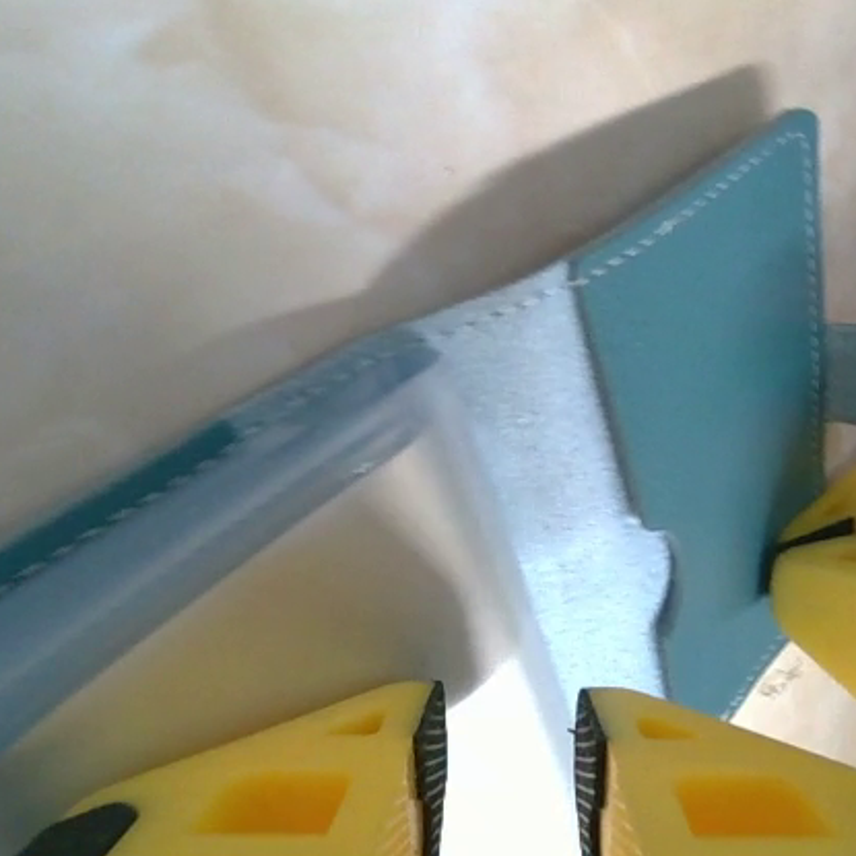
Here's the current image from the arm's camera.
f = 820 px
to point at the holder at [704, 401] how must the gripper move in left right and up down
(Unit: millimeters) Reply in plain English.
30 millimeters right and 20 millimeters up in the gripper's own frame.
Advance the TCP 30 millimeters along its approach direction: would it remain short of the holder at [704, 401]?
Yes
